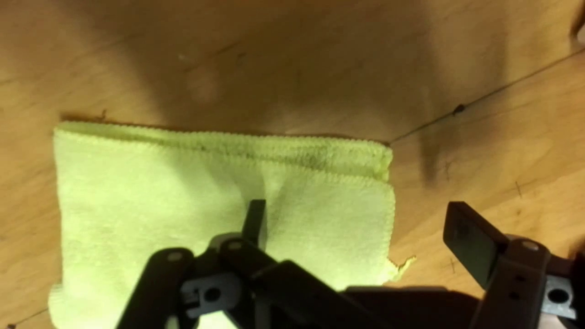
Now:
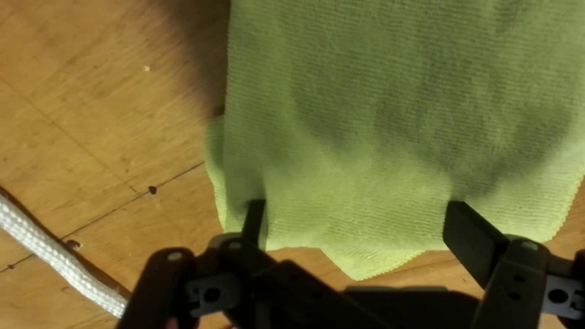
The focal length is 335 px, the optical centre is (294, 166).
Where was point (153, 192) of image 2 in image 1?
[13, 328]
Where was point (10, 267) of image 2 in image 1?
out of view
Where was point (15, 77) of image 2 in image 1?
out of view
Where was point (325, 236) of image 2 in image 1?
out of view
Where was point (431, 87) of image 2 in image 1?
hidden
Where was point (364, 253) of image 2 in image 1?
out of view
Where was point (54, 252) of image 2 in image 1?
out of view
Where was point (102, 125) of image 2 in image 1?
out of view
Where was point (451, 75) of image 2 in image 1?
hidden
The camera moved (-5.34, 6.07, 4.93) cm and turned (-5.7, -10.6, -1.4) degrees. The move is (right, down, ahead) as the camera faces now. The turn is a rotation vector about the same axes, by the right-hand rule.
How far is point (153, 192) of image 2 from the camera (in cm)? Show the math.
Match in image 1: (13, 328)
Lens distortion: small
With the camera's turn undone = (13, 328) rotated by (5.7, 10.6, 1.4) degrees = (110, 267)
Disparity in y = 267 − 192 = 75 px
Pixels from centre = 267 − 166 = 101 px
Depth = (focal length × move down − pixels from centre × move ahead) ÷ disparity = (335 × 6.07 − 101 × 4.93) ÷ 75 = (2033.45 − 497.93) ÷ 75 = 1535.52 ÷ 75 = 20.5 cm
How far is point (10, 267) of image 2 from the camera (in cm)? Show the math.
Match in image 1: out of view, so can't triangulate
Estimated depth ≈ 26.2 cm
